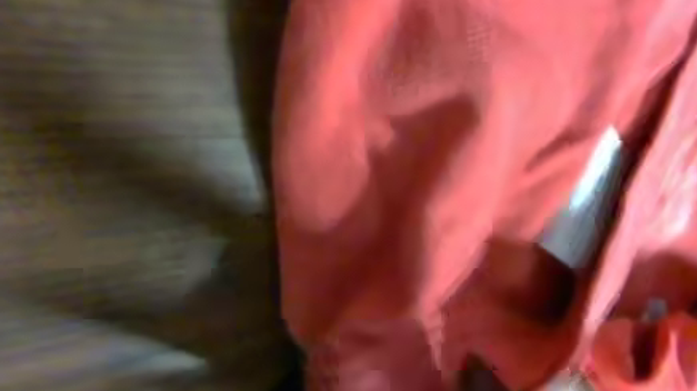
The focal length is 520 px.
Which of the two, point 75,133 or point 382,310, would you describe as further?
point 382,310

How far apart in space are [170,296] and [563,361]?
0.086 m

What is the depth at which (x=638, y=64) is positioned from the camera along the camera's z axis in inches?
4.22

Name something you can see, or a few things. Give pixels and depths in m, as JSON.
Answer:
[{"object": "small white label", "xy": [581, 198], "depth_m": 0.112}]

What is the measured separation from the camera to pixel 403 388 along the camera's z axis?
87 millimetres

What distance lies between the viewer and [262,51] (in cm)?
6.9

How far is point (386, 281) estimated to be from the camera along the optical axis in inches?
3.30

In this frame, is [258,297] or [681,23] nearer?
[258,297]

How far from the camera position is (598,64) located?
101 millimetres

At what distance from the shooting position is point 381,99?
0.250ft

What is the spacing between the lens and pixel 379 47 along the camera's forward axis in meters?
0.073

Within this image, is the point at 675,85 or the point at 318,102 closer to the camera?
the point at 318,102

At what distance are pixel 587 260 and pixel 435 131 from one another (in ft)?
0.204

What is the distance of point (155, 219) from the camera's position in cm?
7.1

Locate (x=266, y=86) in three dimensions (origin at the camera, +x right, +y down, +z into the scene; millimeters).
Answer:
(-11, -15, 72)

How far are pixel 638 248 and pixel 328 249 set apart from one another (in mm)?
95

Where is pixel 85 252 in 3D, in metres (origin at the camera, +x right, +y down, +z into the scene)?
(-0.033, 0.007, 0.068)

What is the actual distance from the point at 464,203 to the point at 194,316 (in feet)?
0.153
